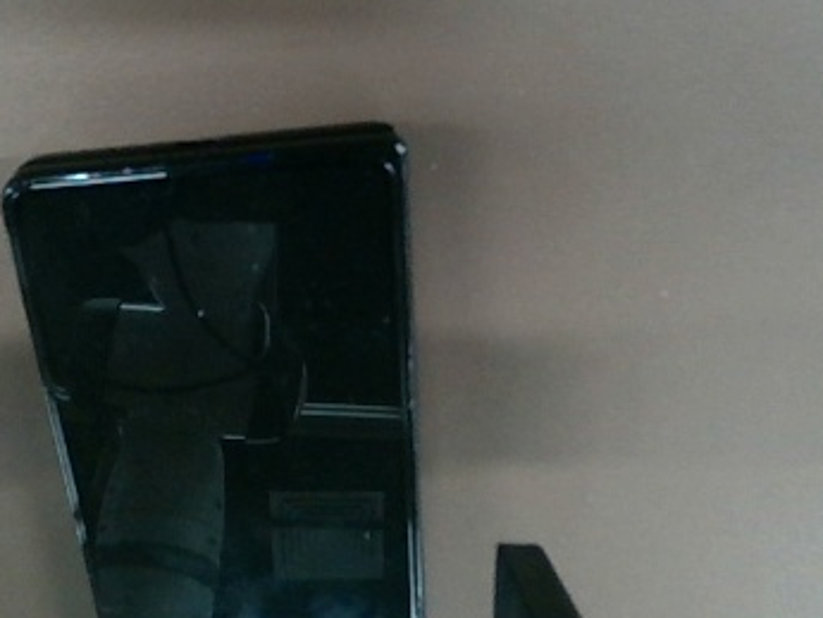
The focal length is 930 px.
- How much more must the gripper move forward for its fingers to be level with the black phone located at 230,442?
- approx. 2.1 cm
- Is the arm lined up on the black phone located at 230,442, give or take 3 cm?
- yes
